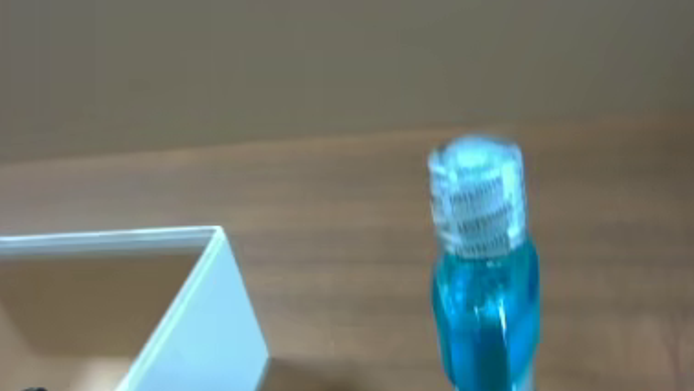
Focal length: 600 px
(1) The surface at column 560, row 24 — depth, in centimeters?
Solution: Roughly 53.7 cm
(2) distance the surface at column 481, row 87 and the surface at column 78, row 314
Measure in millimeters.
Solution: Roughly 410 mm
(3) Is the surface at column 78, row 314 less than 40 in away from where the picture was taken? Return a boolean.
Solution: True
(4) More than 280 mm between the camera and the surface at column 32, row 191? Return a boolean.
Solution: True
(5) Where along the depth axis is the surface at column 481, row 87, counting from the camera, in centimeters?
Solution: Roughly 58.6 cm
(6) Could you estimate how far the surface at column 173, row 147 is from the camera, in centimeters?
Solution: Roughly 70.8 cm
